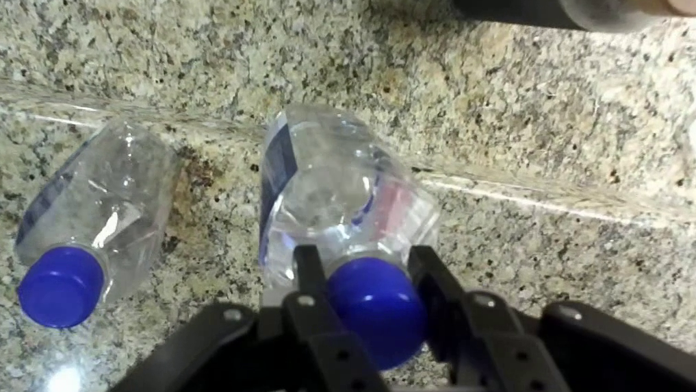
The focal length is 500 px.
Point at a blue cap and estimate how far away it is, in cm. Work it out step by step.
Pixel: (63, 282)
Edge pixels: (32, 319), (94, 257)
Size in the image = √((94 − 32)² + (319 − 257)²) = 88 px
Real size ≈ 3.5 cm
Distance from the camera = focal length × real size / size in the image = 500 × 3.5 / 88 = 19.9 cm
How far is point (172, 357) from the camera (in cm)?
10.3
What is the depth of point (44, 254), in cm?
21.0
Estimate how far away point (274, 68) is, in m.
0.458
